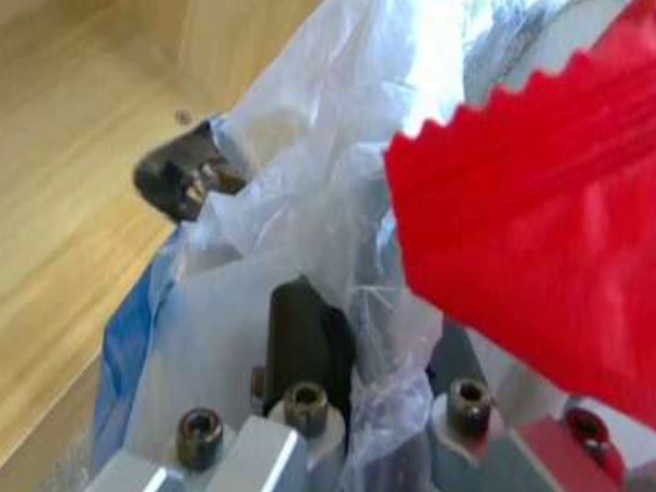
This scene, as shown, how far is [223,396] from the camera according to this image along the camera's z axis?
0.132 metres

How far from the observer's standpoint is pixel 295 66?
15.4 centimetres

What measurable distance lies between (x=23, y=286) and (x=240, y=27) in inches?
8.91

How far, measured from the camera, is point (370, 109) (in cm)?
12.7

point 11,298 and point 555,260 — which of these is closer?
point 555,260

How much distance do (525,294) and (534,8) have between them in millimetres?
86

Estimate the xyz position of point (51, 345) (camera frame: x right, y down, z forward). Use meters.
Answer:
(-0.175, 0.047, 0.327)

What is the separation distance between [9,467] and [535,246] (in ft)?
1.054

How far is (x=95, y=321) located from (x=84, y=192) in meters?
0.084

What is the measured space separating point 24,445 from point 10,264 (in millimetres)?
93

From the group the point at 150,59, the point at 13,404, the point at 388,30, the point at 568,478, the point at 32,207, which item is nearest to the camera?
the point at 568,478

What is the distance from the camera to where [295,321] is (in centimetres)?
11.8

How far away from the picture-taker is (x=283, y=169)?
144 mm

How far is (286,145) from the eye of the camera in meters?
0.151

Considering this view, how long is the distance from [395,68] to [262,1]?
12.75 inches

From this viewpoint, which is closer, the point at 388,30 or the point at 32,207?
the point at 388,30

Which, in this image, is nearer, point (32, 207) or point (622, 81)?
point (622, 81)

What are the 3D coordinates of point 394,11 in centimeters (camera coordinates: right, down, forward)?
(1.6, -4.3, 13.4)

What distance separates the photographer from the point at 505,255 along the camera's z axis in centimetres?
8.8

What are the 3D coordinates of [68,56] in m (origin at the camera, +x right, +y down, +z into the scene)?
(-0.218, -0.119, 0.441)

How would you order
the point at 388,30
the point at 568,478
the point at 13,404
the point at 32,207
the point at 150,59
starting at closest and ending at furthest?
1. the point at 568,478
2. the point at 388,30
3. the point at 13,404
4. the point at 32,207
5. the point at 150,59

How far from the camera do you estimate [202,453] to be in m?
0.091

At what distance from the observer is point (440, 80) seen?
0.424 feet
